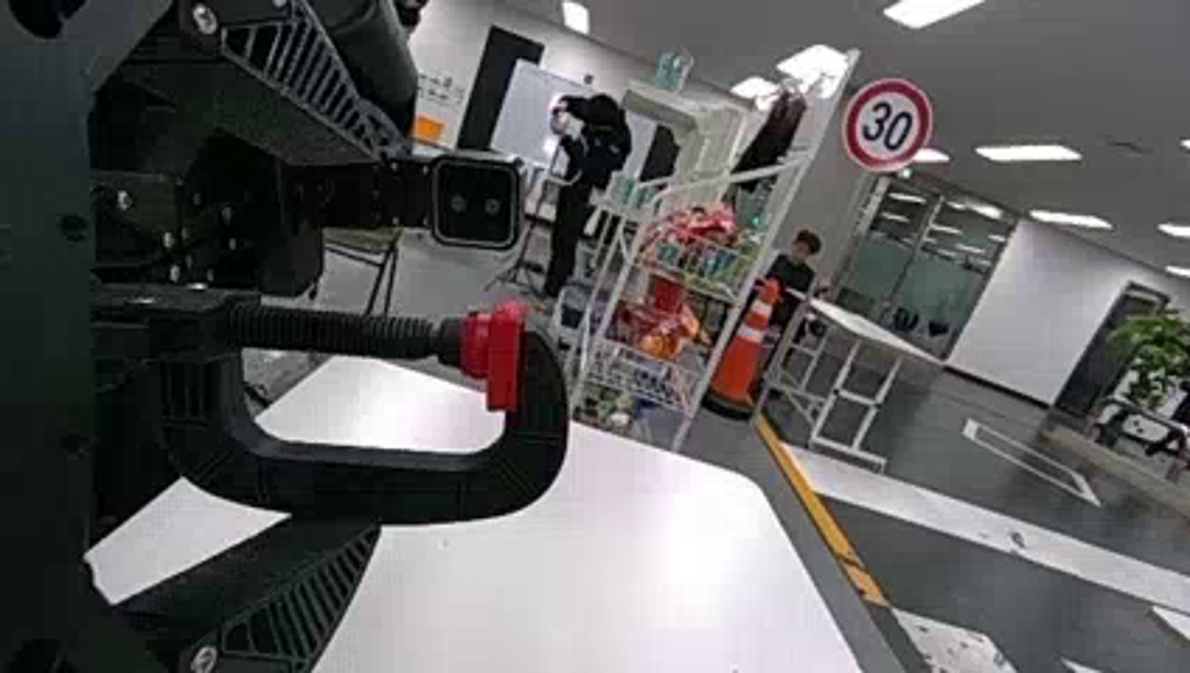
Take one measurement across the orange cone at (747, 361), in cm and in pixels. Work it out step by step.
Real size ≈ 75.2 cm
Edge pixels: (724, 413), (779, 290)
Size in pixels = sqrt((779 - 724)^2 + (413 - 290)^2) = 135 px
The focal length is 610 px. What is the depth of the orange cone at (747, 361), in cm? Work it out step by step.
Distance from the camera = focal length * real size / size in pixels = 610 * 75.2 / 135 = 339.8 cm
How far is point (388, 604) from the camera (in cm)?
42.9
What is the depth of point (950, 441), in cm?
473.7
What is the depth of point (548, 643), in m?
0.448
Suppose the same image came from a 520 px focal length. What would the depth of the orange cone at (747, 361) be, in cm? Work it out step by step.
Distance from the camera = focal length * real size / size in pixels = 520 * 75.2 / 135 = 289.7 cm
